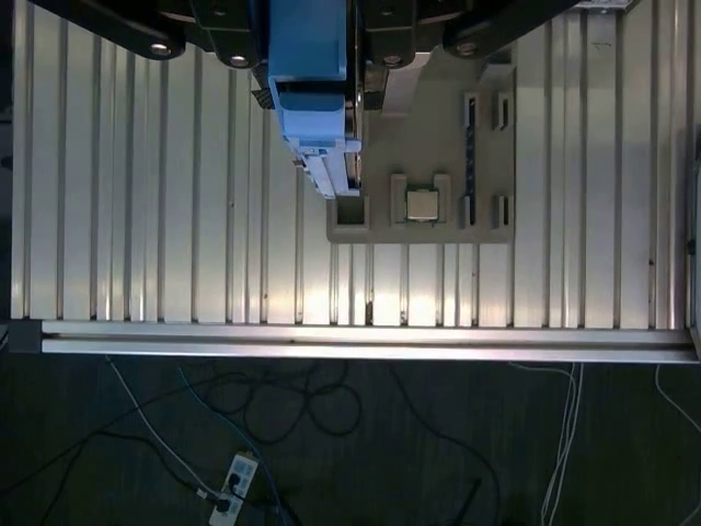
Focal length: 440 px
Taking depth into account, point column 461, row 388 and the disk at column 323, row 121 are 132.5 cm apart.
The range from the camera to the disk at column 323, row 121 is 12.4 cm.
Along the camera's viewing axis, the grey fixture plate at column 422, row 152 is 48.2 cm out.
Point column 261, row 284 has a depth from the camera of 49.8 cm.
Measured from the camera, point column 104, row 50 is 49.8 cm away.
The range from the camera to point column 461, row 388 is 132.5 cm.
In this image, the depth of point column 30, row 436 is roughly 137.4 cm.
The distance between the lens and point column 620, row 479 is 132.2 cm.
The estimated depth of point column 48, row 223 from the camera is 50.0 cm.
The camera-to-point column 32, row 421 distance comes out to 137.3 cm.
